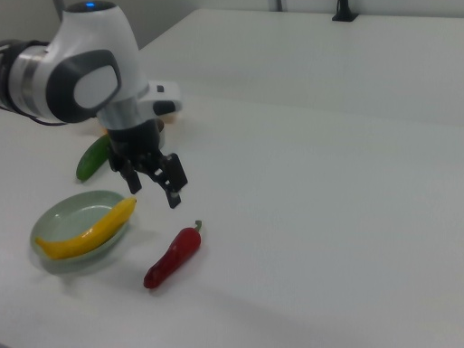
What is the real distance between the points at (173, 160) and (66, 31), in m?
0.252
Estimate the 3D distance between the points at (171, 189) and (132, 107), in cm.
16.0
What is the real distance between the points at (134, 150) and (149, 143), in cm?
2.6
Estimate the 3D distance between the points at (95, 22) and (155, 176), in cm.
26.8
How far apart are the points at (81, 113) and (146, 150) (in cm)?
15.7
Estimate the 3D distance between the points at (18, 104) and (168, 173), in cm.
23.9
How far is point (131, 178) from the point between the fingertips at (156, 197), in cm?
5.4
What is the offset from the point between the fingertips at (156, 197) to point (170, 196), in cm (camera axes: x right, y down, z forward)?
3.3, -0.7, -4.4
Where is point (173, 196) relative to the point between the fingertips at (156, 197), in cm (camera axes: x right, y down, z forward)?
3.7, -0.7, -4.7
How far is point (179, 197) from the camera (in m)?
0.902
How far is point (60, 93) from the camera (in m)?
0.680
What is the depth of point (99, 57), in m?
0.716
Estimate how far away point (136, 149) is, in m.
0.838
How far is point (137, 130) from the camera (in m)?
0.824
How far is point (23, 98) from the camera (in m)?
0.703
